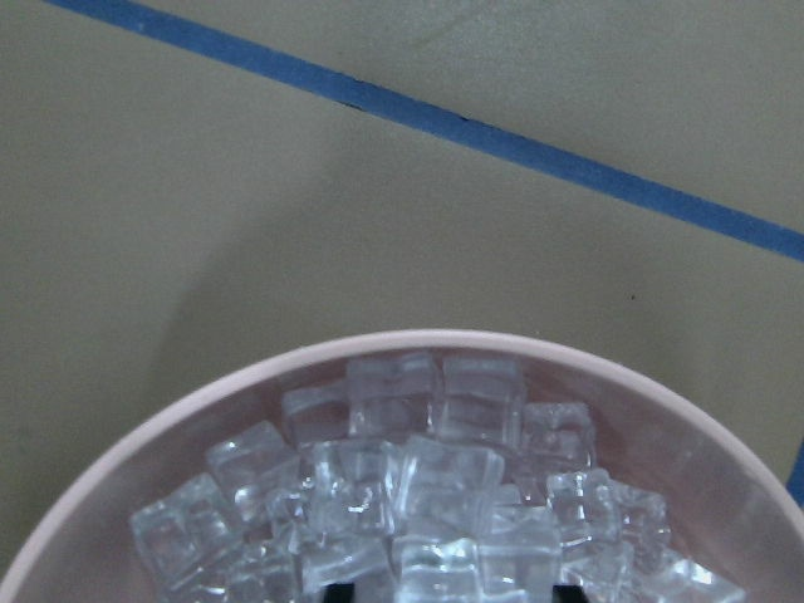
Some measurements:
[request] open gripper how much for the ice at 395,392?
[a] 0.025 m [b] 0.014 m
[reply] [a] 0.025 m
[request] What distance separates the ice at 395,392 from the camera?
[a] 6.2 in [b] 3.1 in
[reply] [a] 6.2 in
